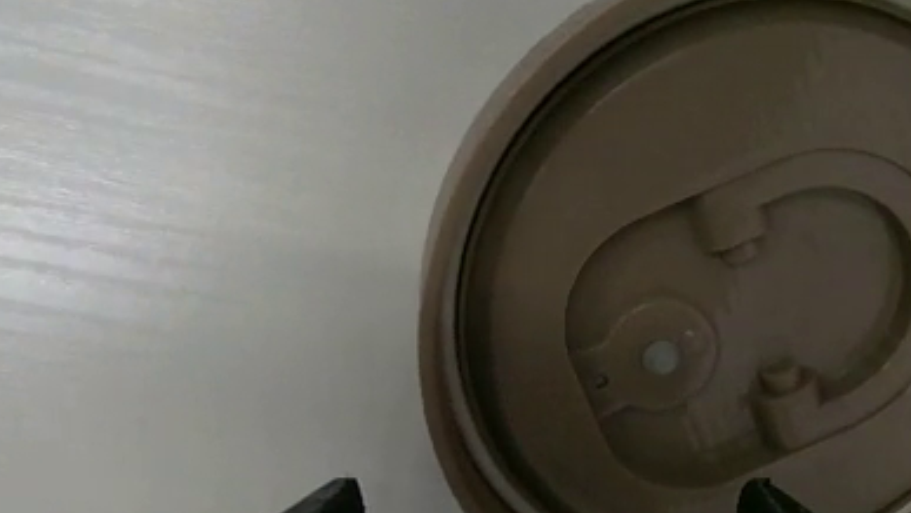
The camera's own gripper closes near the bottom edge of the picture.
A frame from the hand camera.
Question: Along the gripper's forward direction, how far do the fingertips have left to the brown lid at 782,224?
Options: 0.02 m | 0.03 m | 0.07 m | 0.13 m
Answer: 0.03 m

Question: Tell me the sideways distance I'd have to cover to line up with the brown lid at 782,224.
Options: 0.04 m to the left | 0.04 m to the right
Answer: 0.04 m to the right

